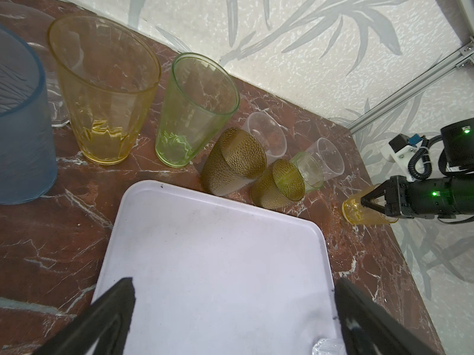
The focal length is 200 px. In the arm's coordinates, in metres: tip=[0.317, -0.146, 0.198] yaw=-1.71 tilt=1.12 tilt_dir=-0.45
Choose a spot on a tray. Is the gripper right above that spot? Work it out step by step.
Tray: at (226, 264)
Going straight down, the gripper lands at: (150, 301)
Gap right in the image ≈ 0.098 m
Gap up in the image ≈ 0.046 m
Image right, in the arm's axes = (cos(yaw), sin(yaw)) = (cos(-1.71), sin(-1.71)) = (-0.139, -0.990)
Image up, in the arm's axes = (-sin(yaw), cos(yaw)) = (0.990, -0.139)
Move = gap right · image right + gap up · image up = 0.098 · (-0.139, -0.990) + 0.046 · (0.990, -0.139) = (0.032, -0.103) m
Target = tip + move = (0.317, -0.146) + (0.032, -0.103) = (0.349, -0.249) m
Length of the move = √(0.032² + (-0.103)²) = 0.108 m
Lined up (within 0.02 m)? 0.108 ≥ 0.02, so no
